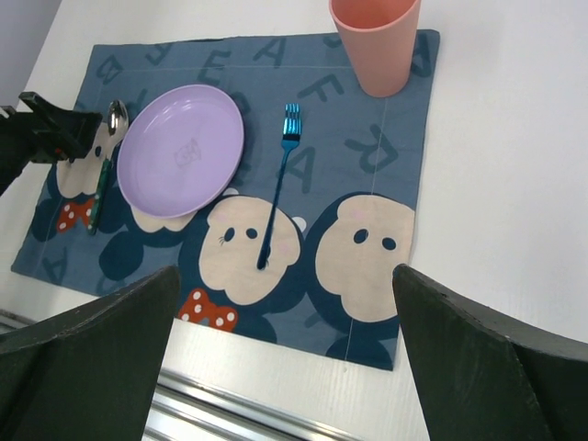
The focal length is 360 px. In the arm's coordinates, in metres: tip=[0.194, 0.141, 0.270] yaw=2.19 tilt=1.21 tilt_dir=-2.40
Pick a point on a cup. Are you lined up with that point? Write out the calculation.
Cup: at (377, 29)
Where the gripper would land, going straight down: (362, 315)
Error right in the image ≈ 0.044 m
Error up in the image ≈ 0.241 m
Image right, in the arm's axes = (cos(yaw), sin(yaw)) = (cos(2.19), sin(2.19)) = (-0.580, 0.814)
Image up, in the arm's axes = (-sin(yaw), cos(yaw)) = (-0.814, -0.580)
Move = error right · image right + error up · image up = 0.044 · (-0.580, 0.814) + 0.241 · (-0.814, -0.580) = (-0.222, -0.104) m
Target = tip + move = (0.194, 0.141) + (-0.222, -0.104) = (-0.028, 0.037) m
Length of the move = √((-0.222)² + (-0.104)²) = 0.245 m
Lined up (within 0.02 m)? 0.245 ≥ 0.02, so no
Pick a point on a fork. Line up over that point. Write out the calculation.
Fork: at (292, 123)
Where the gripper would land, going straight down: (362, 315)
Error right in the image ≈ -0.075 m
Error up in the image ≈ 0.244 m
Image right, in the arm's axes = (cos(yaw), sin(yaw)) = (cos(2.19), sin(2.19)) = (-0.580, 0.814)
Image up, in the arm's axes = (-sin(yaw), cos(yaw)) = (-0.814, -0.580)
Move = error right · image right + error up · image up = -0.075 · (-0.580, 0.814) + 0.244 · (-0.814, -0.580) = (-0.155, -0.203) m
Target = tip + move = (0.194, 0.141) + (-0.155, -0.203) = (0.039, -0.062) m
Length of the move = √((-0.155)² + (-0.203)²) = 0.255 m
Lined up to begin with (within 0.02 m)? 0.255 ≥ 0.02, so no
